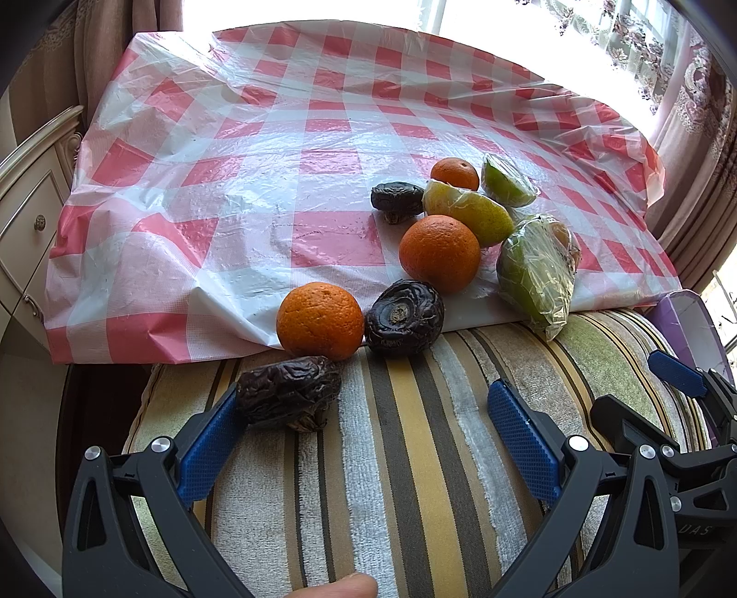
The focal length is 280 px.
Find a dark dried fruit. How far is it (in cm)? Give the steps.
Location: (405, 318)
Opposite edges: (365, 318), (443, 318)
Size in pixels = 443 - 365 = 78 px
Actual size ≈ 3.6 cm
Distance = focal length · actual size / size in pixels = 280 · 3.6 / 78 = 12.9 cm
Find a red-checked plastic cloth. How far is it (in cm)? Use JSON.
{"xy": [234, 154], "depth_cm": 23.7}
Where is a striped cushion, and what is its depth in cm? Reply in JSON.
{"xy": [410, 493], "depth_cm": 7.8}
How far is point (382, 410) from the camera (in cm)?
10.3
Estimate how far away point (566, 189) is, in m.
0.314
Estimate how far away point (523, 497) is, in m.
0.072
